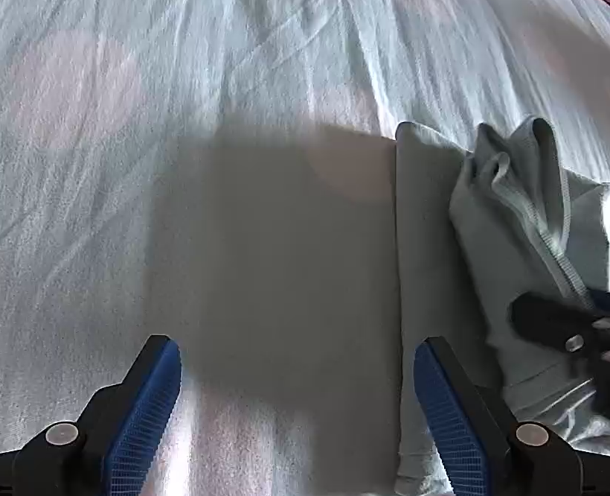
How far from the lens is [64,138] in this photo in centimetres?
16.1

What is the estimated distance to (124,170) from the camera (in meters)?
0.168

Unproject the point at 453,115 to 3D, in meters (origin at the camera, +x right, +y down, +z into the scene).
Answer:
(0.088, -0.078, 0.257)

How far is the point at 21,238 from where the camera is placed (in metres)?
0.144

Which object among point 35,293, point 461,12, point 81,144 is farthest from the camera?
point 461,12

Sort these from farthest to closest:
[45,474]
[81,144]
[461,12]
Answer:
[461,12] → [81,144] → [45,474]

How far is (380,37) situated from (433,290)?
15.8 cm

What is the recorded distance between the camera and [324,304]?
183mm

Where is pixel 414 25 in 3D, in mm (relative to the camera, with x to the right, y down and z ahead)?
(74, -147, 276)

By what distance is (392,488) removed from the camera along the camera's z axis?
0.167 m

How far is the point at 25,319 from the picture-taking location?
0.136 meters

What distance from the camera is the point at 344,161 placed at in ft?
0.692

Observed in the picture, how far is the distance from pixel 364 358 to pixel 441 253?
5.9 cm

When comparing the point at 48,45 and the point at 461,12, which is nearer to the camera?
the point at 48,45

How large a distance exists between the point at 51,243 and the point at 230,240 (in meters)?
0.068

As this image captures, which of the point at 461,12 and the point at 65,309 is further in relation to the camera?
the point at 461,12

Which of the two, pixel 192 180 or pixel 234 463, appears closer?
pixel 234 463

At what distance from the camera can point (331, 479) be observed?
159 mm

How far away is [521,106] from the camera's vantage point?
0.293 meters

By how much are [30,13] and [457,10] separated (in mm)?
294

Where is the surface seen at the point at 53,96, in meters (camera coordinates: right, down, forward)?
(-0.105, -0.062, 0.165)

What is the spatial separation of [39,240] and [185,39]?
0.388ft

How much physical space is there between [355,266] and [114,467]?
13.9cm
